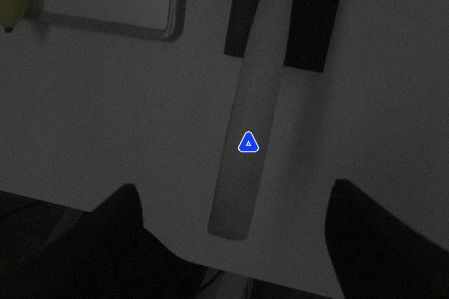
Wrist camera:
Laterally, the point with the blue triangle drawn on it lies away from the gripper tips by 6 mm to the right.
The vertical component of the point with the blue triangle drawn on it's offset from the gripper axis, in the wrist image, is 10 mm up.
